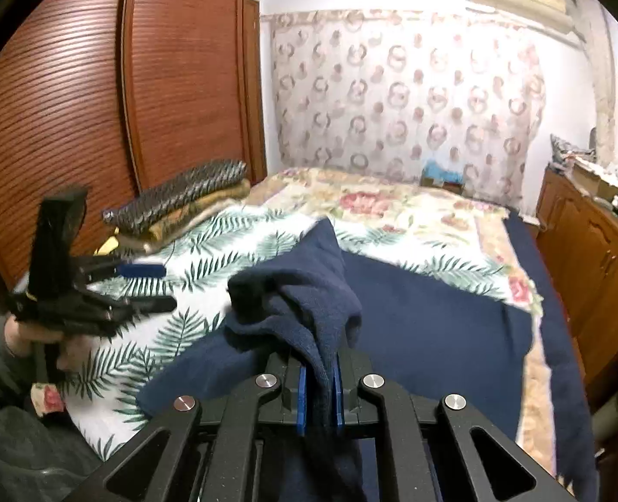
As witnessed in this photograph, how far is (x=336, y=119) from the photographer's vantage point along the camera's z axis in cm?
199.9

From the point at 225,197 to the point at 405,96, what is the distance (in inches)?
71.34

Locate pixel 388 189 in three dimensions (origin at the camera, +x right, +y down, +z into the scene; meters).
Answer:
(0.419, -0.329, 1.365)

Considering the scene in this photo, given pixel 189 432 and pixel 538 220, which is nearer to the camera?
pixel 189 432

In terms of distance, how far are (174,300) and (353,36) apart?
2.222 m

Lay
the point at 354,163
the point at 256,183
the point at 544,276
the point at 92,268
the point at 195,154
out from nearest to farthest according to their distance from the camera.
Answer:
the point at 92,268
the point at 544,276
the point at 195,154
the point at 256,183
the point at 354,163

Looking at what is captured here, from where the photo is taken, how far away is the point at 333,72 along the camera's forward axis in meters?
1.797

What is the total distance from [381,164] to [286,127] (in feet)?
2.943

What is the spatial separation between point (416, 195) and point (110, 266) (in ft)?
4.512

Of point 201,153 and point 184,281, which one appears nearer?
point 184,281

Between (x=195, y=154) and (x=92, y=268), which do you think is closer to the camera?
(x=92, y=268)

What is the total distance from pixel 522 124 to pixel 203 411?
2278mm

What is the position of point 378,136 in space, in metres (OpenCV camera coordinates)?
(0.533, -0.905, 1.933)

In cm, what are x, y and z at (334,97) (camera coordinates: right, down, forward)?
(19.6, -124.6, 190.8)

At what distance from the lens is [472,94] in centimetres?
143.8

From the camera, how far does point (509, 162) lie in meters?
1.538

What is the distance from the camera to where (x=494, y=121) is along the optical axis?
1452 mm

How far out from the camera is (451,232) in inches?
38.06

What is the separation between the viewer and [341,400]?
0.250ft

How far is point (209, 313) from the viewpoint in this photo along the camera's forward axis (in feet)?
0.842

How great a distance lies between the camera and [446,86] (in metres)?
1.506

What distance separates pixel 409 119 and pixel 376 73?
0.449 metres

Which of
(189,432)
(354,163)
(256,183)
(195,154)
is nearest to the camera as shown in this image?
(189,432)
